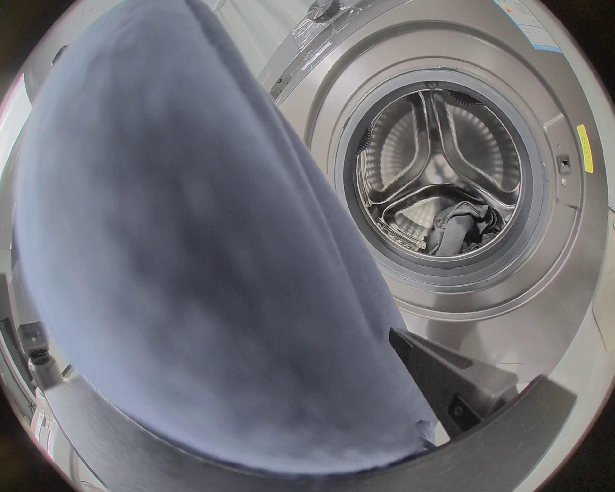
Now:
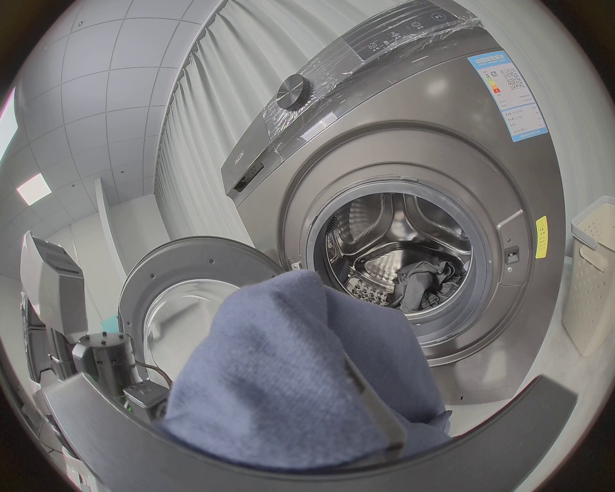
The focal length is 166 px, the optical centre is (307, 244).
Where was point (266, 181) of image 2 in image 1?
[293, 93]
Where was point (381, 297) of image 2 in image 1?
[412, 251]
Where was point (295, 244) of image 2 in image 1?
[323, 160]
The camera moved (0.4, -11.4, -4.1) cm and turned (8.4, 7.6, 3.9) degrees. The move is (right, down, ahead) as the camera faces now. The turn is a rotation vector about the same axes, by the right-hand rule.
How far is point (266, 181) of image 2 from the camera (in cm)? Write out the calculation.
Match in image 1: (293, 93)
Lens distortion: too large to triangulate
Depth by eye ~ 31.5 cm
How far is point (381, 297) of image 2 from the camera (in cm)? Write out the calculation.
Match in image 1: (412, 251)
Lens distortion: too large to triangulate
Depth by eye ~ 54.0 cm
